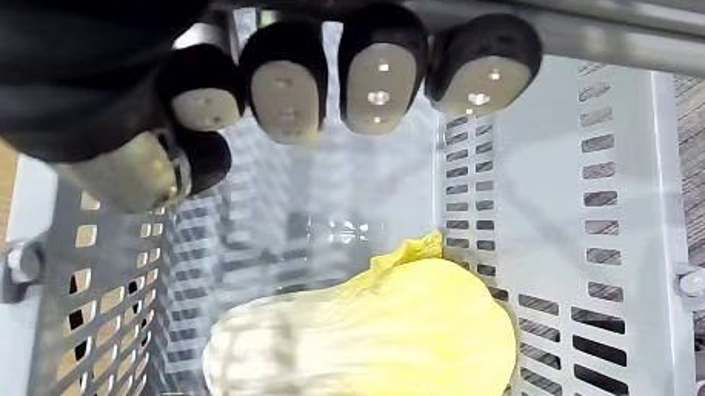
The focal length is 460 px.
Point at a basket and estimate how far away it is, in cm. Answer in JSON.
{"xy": [550, 194], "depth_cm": 24.0}
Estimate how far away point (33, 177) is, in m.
0.148
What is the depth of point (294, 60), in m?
0.086
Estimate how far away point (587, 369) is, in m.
0.212
